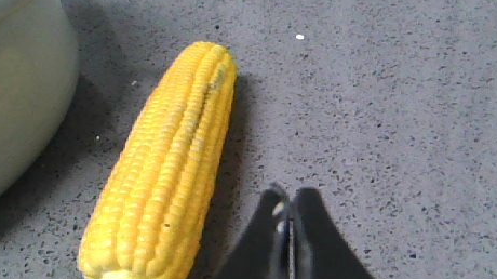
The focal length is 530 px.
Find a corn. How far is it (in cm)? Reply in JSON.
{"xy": [140, 239], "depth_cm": 21.2}
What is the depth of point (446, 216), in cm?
25.5
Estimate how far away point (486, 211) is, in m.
0.25
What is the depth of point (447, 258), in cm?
23.9
